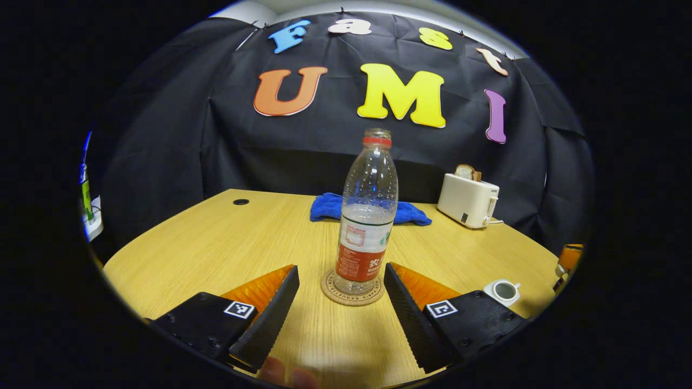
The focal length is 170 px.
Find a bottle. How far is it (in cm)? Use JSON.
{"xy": [371, 188], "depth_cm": 15.1}
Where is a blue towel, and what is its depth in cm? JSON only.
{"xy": [325, 208], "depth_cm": 46.0}
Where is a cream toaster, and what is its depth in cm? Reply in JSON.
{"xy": [467, 201], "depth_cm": 41.3}
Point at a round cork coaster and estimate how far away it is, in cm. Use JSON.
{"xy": [354, 300], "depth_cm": 17.8}
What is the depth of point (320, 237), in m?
0.34
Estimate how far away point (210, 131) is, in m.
0.52
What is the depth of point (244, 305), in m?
0.07
